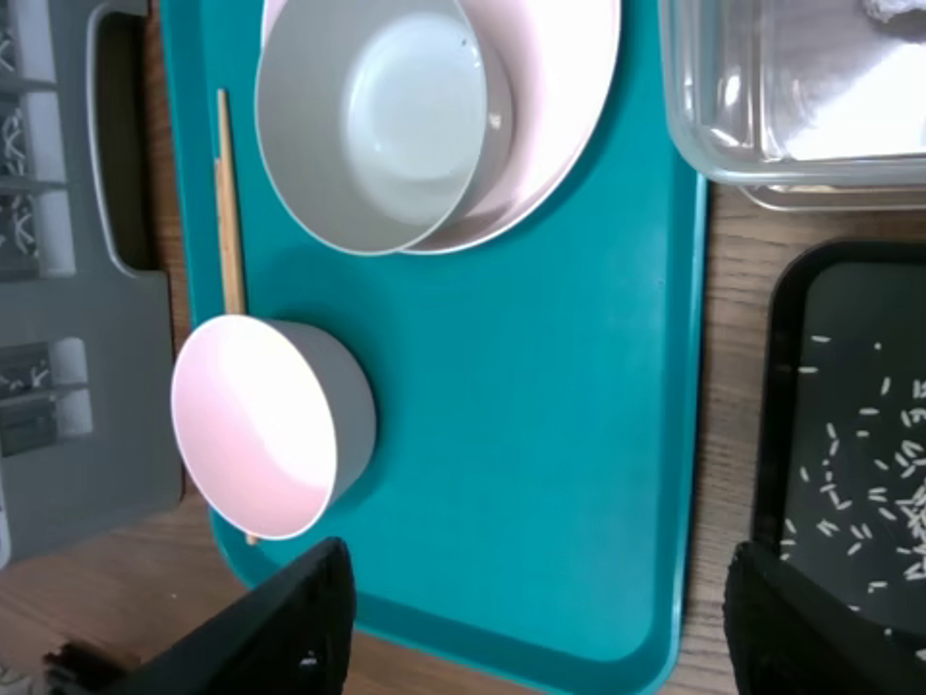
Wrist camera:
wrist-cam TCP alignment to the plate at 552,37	Right 0 in; up 3 in
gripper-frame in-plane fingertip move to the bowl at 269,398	Left 6 in; down 4 in
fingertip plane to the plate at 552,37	9 in
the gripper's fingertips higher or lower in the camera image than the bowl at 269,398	Lower
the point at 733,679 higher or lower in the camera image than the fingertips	Lower
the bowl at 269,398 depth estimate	14 in
